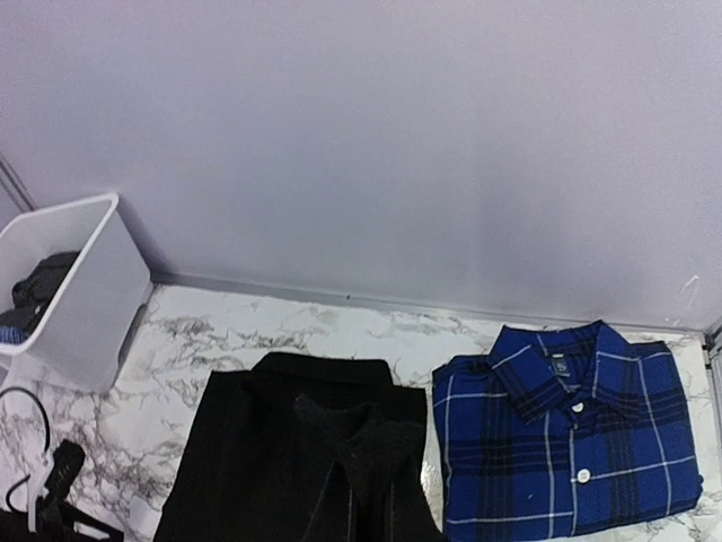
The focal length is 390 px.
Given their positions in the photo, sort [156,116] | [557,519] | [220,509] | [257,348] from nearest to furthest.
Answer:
1. [557,519]
2. [220,509]
3. [156,116]
4. [257,348]

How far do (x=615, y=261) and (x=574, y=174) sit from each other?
0.12m

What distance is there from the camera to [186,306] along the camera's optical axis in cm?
55.6

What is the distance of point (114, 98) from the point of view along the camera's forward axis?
1.198 feet

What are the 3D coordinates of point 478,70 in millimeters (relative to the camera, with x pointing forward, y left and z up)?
(259, -97, 150)

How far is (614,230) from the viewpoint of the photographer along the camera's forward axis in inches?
12.81

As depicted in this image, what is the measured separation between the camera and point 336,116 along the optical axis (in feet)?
1.07

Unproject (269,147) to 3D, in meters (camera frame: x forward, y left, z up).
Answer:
(0.371, 0.083, 0.121)

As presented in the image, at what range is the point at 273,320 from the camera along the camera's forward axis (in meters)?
0.51

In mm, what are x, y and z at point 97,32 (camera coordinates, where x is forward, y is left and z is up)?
(297, 269, 250)

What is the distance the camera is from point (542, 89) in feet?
0.83

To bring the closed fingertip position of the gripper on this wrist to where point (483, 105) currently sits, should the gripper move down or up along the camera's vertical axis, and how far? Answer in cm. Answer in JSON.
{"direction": "up", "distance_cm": 18.2}

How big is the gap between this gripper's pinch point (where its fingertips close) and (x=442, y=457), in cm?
27.8

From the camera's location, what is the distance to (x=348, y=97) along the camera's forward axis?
0.31m

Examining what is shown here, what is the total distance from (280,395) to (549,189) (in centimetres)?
35.5

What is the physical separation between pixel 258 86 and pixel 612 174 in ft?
1.07

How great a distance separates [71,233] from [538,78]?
0.71 meters

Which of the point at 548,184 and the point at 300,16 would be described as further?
the point at 548,184

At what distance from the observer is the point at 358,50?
0.896 feet

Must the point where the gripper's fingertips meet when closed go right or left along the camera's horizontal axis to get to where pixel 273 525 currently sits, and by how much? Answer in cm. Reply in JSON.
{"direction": "left", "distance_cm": 7.9}

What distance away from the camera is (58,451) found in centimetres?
24.8

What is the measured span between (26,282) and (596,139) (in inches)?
33.74

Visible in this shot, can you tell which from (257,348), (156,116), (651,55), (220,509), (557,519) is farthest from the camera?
(257,348)

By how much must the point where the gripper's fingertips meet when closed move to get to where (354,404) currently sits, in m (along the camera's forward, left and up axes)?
(0.308, -0.002, -0.094)

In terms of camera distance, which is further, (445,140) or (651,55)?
(445,140)

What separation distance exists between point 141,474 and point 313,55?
0.49 m
